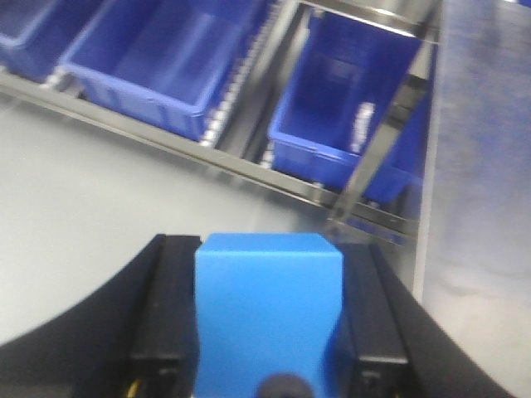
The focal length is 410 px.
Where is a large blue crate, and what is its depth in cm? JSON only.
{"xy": [353, 64], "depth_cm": 110.6}
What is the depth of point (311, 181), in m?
0.960
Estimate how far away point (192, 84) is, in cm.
107.6
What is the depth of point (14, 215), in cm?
102.9
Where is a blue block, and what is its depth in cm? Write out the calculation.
Position in the image: (268, 288)
Edges: (268, 375), (269, 233)
Apparent size = sqrt((269 - 268)^2 + (375 - 233)^2) = 142 px
True size: about 3.3 cm
Distance = focal length * true size / apparent size = 410 * 3.3 / 142 = 9.5 cm
